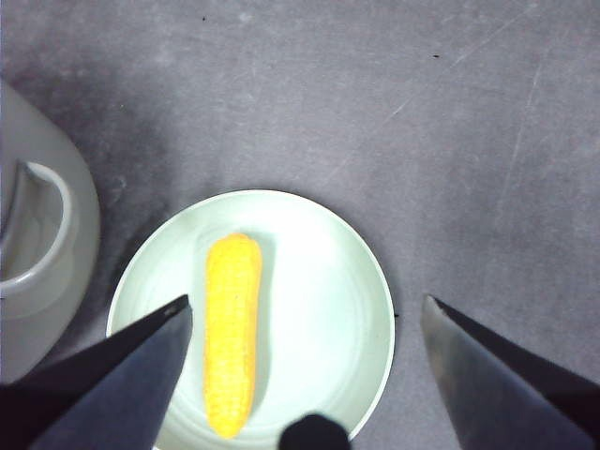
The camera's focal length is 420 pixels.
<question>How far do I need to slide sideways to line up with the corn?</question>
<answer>2.0 in left</answer>
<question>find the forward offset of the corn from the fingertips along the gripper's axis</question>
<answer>approximately 4.8 in</answer>
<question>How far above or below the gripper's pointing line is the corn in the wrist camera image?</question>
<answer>3.8 in down</answer>
